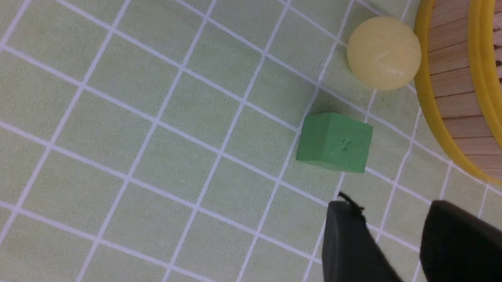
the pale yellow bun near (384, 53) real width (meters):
0.053
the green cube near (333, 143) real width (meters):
0.048
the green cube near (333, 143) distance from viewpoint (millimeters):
267
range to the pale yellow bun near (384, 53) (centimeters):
28.9
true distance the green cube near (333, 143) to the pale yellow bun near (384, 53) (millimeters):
79
